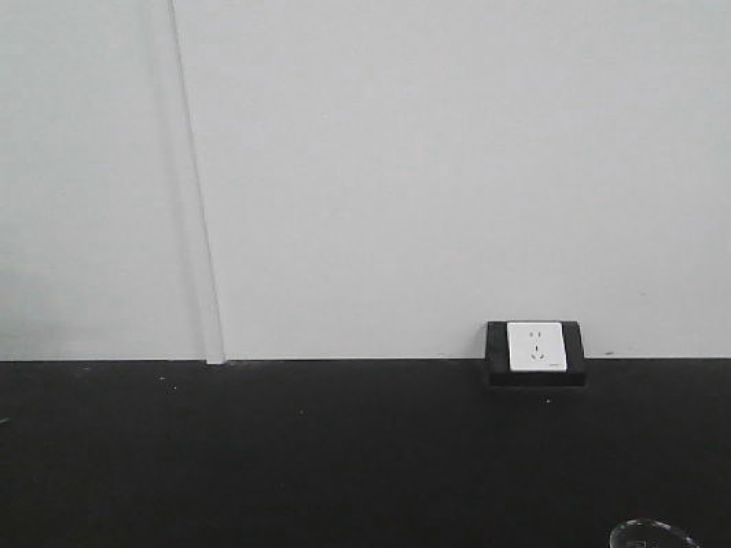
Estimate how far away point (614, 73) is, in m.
0.929
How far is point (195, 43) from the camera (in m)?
0.904
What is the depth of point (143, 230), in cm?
101.7
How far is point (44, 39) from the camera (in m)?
0.891
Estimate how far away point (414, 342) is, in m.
1.096
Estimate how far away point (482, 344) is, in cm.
109.7
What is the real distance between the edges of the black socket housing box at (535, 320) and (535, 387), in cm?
10.9
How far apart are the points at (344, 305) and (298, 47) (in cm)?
37.8
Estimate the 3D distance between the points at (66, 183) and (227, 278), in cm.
26.6
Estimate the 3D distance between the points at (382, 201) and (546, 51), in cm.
30.7
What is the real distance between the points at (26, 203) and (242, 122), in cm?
35.0
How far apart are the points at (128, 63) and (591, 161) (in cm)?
65.7
